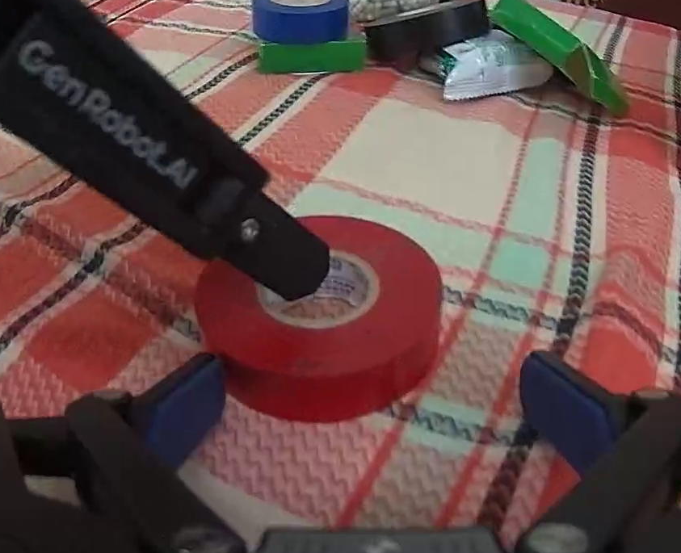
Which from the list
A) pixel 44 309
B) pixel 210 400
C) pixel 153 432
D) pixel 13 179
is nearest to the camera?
pixel 153 432

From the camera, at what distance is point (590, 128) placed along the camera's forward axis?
0.28 m

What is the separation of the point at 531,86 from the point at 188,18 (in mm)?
245

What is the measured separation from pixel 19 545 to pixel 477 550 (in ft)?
0.16

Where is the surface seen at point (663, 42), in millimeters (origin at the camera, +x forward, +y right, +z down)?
(376, 240, -171)

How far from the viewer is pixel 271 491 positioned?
0.453 ft

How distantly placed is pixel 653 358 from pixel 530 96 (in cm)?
18.6

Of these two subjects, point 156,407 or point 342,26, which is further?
point 342,26

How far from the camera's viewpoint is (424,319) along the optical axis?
6.18 inches

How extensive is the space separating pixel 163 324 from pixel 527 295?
4.60 inches

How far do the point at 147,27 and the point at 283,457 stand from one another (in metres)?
0.34

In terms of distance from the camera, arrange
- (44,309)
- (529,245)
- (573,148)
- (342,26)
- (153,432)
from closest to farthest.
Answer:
1. (153,432)
2. (44,309)
3. (529,245)
4. (573,148)
5. (342,26)

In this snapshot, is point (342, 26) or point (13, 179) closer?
point (13, 179)

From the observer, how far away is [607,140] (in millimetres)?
271

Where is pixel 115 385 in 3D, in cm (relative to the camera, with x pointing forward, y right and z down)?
(16.0, -6.4, 3.1)

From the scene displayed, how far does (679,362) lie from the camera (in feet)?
0.55

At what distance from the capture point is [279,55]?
31.2 centimetres

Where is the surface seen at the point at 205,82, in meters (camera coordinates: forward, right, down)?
(0.308, -0.074, -0.103)

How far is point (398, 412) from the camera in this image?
6.15 inches

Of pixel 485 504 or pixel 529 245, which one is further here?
pixel 529 245

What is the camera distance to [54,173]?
239 millimetres

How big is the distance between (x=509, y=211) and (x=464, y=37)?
130mm

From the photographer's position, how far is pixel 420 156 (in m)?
0.26
